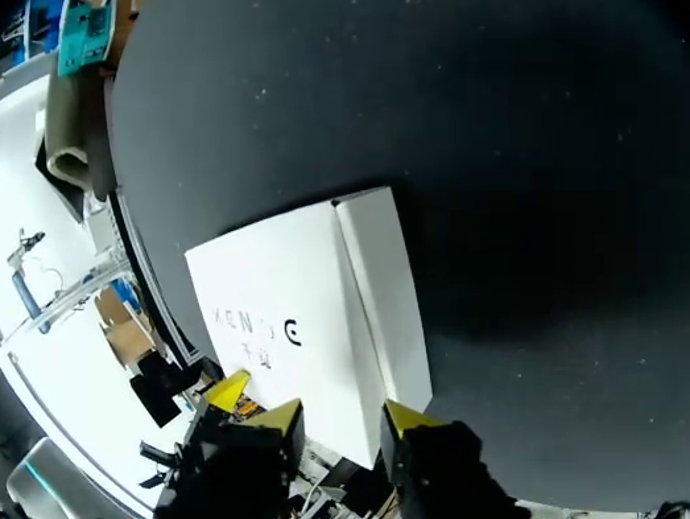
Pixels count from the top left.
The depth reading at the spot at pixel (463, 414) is 0.155 metres.
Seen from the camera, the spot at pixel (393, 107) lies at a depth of 0.114 metres.
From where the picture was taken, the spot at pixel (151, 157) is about 0.318 metres away.
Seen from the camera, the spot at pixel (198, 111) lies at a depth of 0.204 metres.
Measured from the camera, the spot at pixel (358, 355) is 0.121 metres away.
